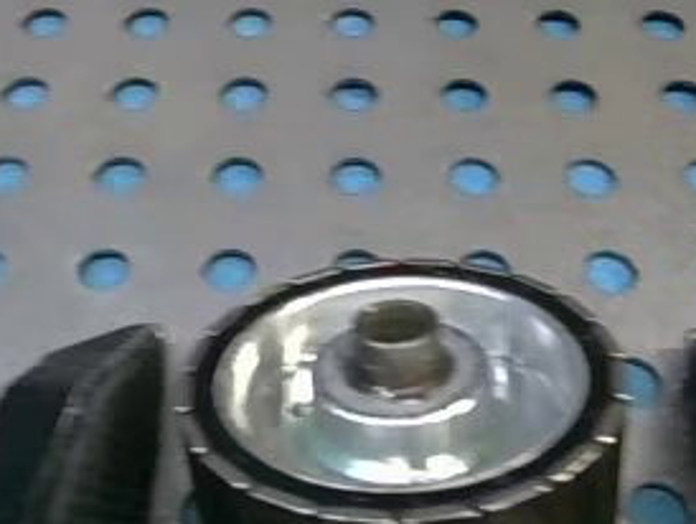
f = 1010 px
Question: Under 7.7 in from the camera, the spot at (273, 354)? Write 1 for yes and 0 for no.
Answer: 1

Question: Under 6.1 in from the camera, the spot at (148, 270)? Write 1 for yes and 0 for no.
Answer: 1

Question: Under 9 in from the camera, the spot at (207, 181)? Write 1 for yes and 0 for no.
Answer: 1

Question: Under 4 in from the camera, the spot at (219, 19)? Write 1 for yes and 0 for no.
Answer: 0

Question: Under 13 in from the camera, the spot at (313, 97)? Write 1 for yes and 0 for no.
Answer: 1

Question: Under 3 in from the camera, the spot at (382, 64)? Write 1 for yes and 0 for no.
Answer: 0

